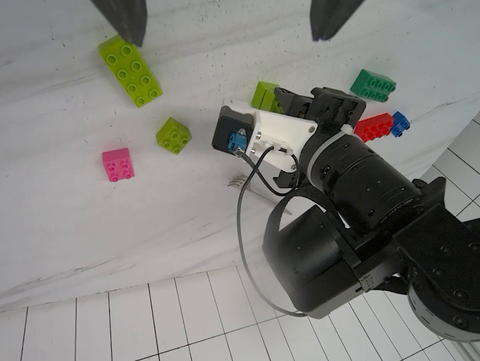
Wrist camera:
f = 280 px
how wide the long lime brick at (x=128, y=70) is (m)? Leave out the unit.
0.033
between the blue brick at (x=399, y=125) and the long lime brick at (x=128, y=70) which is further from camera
blue brick
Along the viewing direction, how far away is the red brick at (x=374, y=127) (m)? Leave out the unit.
0.476
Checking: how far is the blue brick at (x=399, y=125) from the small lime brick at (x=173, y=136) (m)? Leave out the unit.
0.400
